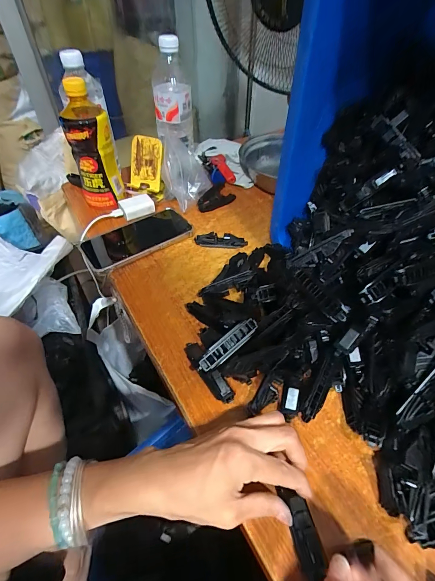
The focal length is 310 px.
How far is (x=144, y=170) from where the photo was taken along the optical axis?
1.824 feet

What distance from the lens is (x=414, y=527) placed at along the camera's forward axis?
8.90 inches

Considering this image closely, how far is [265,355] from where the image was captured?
0.310 m

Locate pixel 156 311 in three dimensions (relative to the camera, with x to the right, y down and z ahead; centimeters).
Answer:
(-7.8, 2.7, 39.4)

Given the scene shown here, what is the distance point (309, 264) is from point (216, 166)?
32.9 centimetres

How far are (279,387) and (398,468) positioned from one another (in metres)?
0.117

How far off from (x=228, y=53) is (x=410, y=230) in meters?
1.218

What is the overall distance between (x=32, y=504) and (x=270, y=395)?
217 millimetres

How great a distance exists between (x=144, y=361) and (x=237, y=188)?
53.0 centimetres

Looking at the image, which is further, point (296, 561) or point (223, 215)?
point (223, 215)

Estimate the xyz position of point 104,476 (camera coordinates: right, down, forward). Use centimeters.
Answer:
(-8.9, 14.6, 24.7)

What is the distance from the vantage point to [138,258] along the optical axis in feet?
1.505

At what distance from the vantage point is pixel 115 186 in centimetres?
53.7

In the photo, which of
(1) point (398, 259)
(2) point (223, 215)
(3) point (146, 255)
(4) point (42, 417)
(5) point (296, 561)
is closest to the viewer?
(5) point (296, 561)

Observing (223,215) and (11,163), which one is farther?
(11,163)

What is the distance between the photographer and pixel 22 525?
0.234 metres

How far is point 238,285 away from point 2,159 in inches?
48.17

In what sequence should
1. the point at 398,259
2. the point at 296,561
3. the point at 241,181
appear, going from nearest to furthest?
the point at 296,561, the point at 398,259, the point at 241,181

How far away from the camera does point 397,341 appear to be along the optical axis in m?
0.292

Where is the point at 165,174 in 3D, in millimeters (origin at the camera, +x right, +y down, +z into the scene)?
(-87, -194, 511)

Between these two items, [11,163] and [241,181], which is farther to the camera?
[11,163]

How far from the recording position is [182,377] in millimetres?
335

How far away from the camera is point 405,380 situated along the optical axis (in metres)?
0.268
